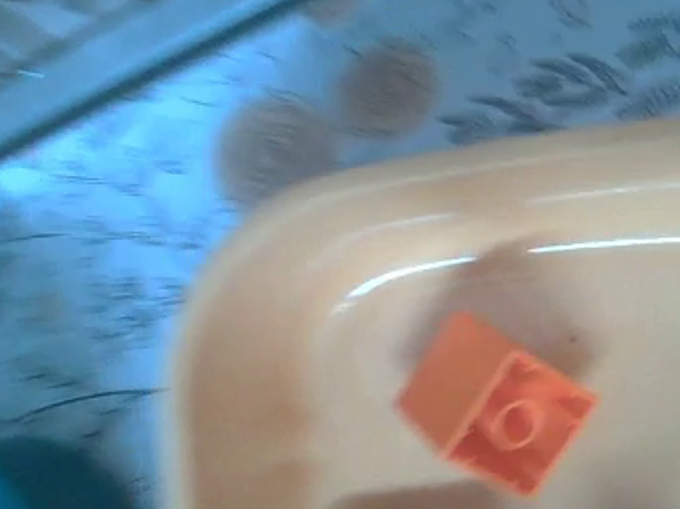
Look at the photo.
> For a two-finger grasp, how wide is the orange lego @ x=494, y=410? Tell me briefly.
The orange lego @ x=494, y=410 measures 4 cm across.
